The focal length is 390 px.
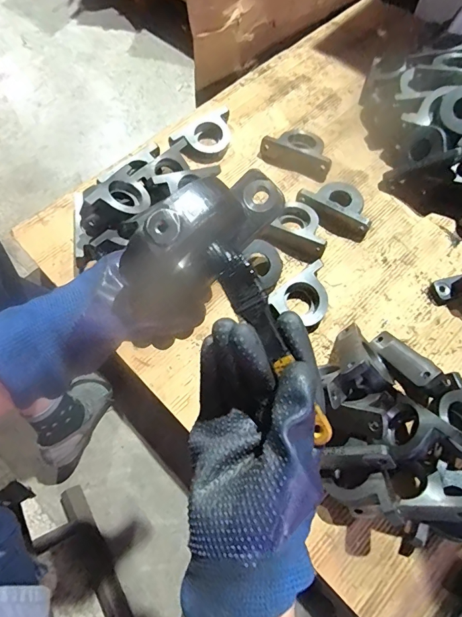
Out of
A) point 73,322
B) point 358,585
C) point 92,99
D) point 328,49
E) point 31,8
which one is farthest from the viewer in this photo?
point 31,8

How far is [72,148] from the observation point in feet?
3.640

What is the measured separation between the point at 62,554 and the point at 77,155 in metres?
0.966

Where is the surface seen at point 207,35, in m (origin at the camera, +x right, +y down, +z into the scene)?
(-0.055, -0.627, 0.906)

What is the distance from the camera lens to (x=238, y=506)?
221 mm

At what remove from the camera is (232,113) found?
3.049 feet

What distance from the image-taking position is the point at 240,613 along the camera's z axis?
0.201 meters

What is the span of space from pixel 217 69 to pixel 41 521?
1.049 m

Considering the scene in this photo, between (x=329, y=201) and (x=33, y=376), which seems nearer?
(x=33, y=376)

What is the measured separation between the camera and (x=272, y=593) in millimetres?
204

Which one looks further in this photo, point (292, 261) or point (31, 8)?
point (31, 8)

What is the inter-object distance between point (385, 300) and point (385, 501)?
1.152ft

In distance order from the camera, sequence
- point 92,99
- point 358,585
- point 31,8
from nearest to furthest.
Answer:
point 358,585, point 92,99, point 31,8

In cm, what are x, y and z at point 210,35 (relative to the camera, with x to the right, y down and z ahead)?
(-4.7, -62.9, 90.7)

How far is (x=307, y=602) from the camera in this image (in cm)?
61.4

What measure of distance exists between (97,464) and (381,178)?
805 mm

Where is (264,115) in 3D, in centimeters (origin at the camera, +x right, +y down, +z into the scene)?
(8.0, -45.3, 92.4)

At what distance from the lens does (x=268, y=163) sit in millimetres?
854

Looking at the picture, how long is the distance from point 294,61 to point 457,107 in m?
0.451

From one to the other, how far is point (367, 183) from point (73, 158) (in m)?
0.796

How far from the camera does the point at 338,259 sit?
2.473 ft

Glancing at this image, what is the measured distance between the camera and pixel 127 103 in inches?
45.73

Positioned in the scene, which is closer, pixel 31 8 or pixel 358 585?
pixel 358 585
